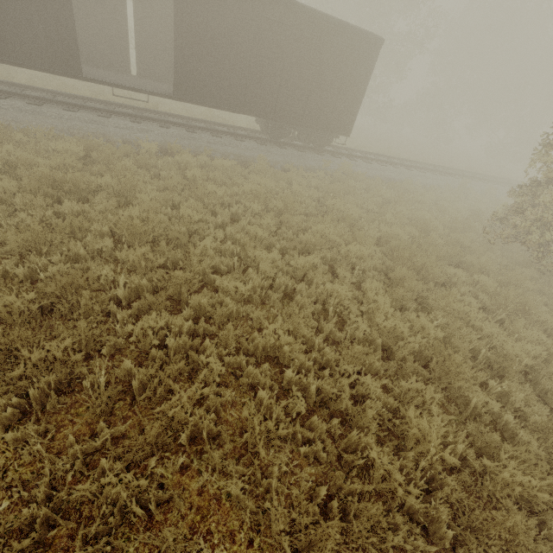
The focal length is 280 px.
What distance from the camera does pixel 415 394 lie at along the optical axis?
3.98 m

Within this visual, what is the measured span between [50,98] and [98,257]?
8927 mm

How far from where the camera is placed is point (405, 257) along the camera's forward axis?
7004 millimetres

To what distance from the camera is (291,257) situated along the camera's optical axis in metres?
6.29

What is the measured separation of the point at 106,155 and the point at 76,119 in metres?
3.45

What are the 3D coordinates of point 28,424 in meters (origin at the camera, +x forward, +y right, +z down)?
(2.74, -2.45, 1.47)

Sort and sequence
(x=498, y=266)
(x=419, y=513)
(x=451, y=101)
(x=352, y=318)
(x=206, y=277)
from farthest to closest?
(x=451, y=101) → (x=498, y=266) → (x=206, y=277) → (x=352, y=318) → (x=419, y=513)

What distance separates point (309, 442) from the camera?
3.47 meters

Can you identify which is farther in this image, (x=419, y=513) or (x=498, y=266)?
(x=498, y=266)

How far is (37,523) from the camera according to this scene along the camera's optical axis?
2229mm

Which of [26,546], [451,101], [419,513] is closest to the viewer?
[26,546]

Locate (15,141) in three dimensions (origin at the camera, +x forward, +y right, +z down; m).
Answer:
(7.98, -7.52, -3.90)

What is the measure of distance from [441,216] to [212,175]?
9.27 metres

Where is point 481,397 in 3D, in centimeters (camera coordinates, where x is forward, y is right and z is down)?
(416, 309, 183)

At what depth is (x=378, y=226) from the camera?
916cm

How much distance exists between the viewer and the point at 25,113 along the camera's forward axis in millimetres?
9047

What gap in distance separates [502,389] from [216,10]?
42.0 ft

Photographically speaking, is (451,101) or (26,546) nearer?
(26,546)

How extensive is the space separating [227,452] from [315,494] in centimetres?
106

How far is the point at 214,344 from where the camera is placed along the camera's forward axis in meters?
4.01

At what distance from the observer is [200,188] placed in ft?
24.4

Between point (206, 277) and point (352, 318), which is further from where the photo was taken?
point (206, 277)

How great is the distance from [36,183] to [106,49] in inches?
361
